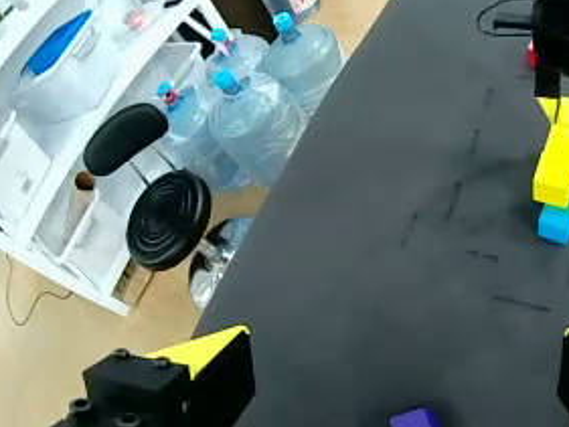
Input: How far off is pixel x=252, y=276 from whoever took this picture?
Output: 0.472 m
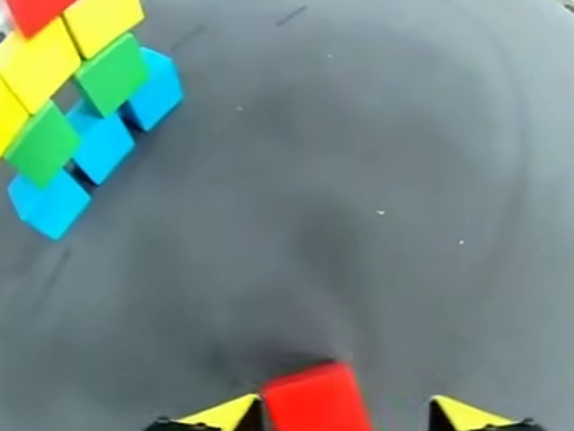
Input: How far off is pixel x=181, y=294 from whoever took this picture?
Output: 0.134 m
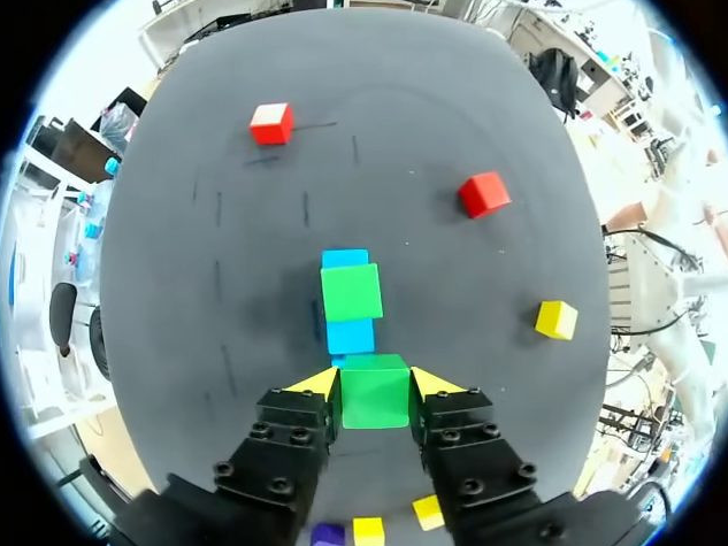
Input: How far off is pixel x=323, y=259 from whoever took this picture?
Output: 0.157 m
